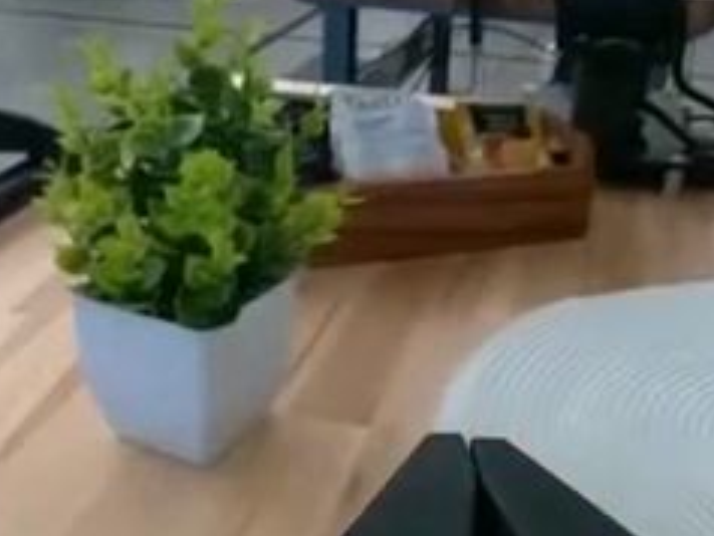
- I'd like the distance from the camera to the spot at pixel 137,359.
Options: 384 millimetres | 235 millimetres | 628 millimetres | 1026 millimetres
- 384 millimetres
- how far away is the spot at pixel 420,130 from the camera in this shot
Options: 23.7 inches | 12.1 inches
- 23.7 inches
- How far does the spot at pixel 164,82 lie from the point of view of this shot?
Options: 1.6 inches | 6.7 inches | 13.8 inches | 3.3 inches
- 13.8 inches
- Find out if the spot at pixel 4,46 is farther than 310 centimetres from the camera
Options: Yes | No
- Yes
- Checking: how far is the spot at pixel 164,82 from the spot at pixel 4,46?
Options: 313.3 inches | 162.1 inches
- 162.1 inches
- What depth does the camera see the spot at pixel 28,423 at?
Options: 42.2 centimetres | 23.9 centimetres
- 42.2 centimetres
